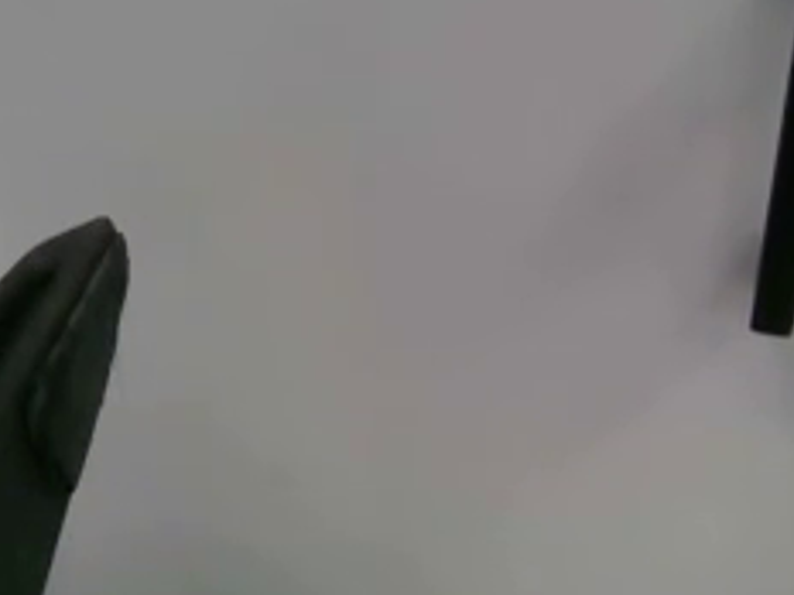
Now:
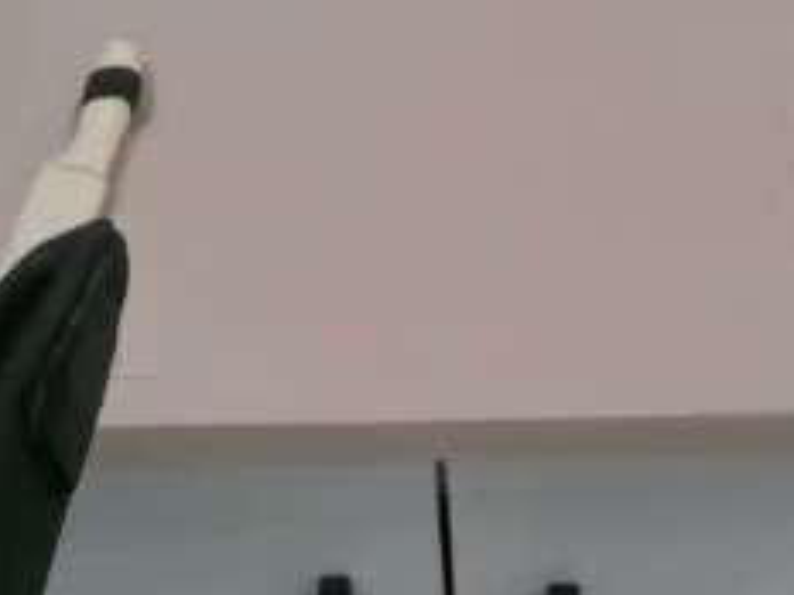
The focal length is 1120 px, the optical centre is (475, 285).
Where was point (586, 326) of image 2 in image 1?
out of view
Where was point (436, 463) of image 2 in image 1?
out of view
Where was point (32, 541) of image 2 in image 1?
on the gripper
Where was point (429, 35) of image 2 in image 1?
out of view
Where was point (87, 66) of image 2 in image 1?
out of view
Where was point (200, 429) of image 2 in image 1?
out of view
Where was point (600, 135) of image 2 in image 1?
out of view
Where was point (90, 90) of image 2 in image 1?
out of view
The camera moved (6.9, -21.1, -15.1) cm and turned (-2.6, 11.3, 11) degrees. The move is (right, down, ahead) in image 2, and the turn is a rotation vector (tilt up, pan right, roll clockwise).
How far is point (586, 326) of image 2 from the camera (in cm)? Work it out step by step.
Same point in image 1: out of view, so can't triangulate
Depth by eye: about 36.3 cm
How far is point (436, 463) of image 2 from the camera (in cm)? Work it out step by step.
Same point in image 1: out of view, so can't triangulate
Depth by eye: about 33.4 cm
